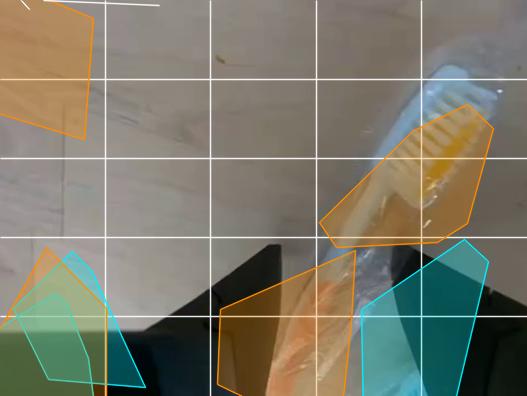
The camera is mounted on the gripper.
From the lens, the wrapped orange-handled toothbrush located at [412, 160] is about 8.5 centimetres away.
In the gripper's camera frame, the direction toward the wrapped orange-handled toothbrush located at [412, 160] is up.
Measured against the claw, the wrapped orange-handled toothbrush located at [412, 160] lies right.
